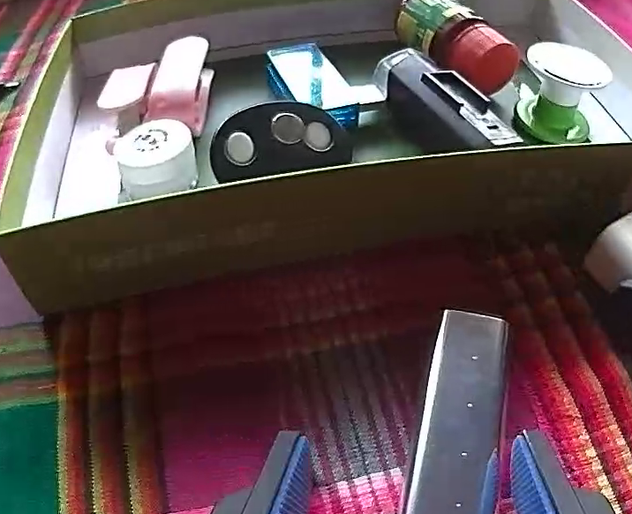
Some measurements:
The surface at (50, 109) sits 0.19 metres from the camera.
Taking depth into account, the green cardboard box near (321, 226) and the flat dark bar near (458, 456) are 0.07 metres apart.
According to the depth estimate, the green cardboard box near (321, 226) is 0.15 metres from the camera.
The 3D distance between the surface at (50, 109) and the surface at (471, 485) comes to 0.19 metres.
